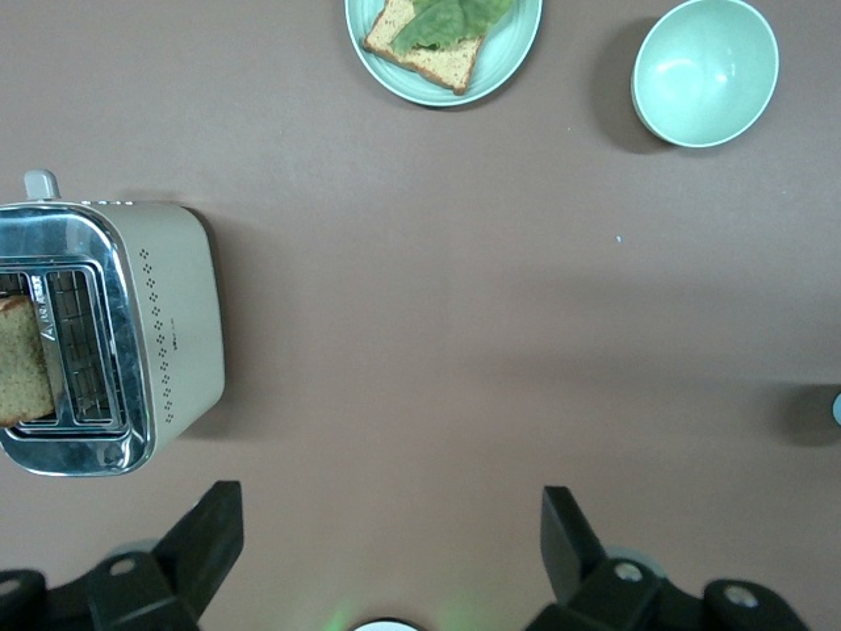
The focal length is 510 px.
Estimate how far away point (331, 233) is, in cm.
58.7
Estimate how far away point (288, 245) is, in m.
0.592
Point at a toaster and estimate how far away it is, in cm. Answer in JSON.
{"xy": [114, 275], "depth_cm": 43.2}
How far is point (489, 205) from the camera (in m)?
0.571
